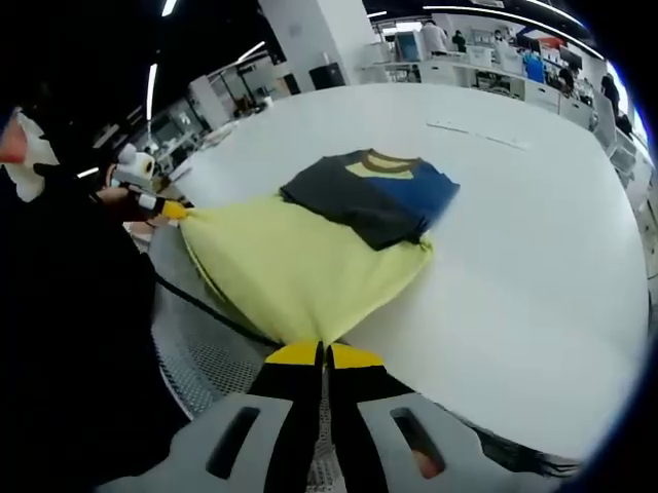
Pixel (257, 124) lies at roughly 43.6 in from the camera.
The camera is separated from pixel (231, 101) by 182.9 in.
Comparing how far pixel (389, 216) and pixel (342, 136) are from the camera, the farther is pixel (342, 136).
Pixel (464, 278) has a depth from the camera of 9.0 in.
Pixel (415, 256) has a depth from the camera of 10.1 in.
